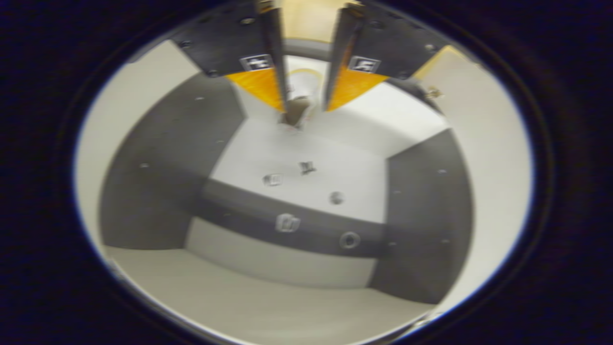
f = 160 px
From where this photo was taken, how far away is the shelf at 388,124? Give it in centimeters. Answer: Approx. 32.0 cm.
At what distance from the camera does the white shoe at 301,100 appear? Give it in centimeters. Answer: Approx. 23.4 cm.
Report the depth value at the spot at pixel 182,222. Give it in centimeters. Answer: Approx. 23.9 cm.
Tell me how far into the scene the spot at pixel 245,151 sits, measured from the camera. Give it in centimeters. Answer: Approx. 40.3 cm.
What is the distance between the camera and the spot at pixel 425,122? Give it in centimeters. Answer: Approx. 25.2 cm.
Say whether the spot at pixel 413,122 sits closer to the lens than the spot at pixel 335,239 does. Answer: Yes.
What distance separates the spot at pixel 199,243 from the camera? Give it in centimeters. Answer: Approx. 26.8 cm.
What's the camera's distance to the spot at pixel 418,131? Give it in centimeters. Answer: Approx. 29.2 cm.
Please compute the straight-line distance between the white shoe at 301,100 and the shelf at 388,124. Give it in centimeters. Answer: Approx. 22.5 cm.
